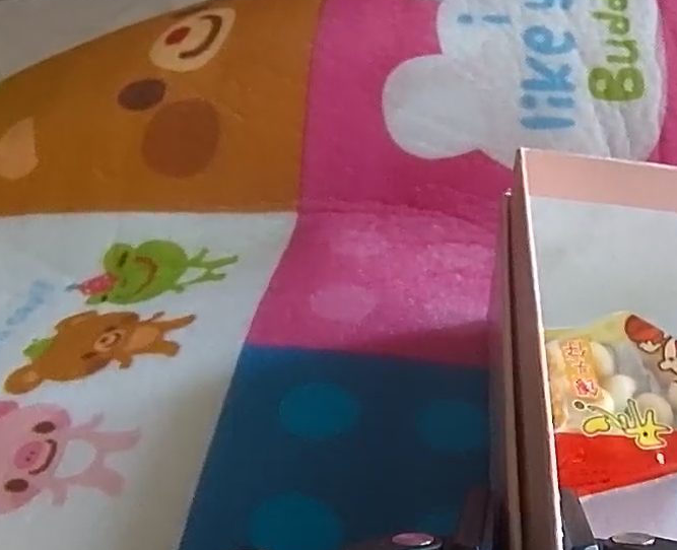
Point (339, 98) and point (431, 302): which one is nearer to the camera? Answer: point (431, 302)
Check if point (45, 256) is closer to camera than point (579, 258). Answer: No.
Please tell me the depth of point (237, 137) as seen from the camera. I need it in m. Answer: 0.334
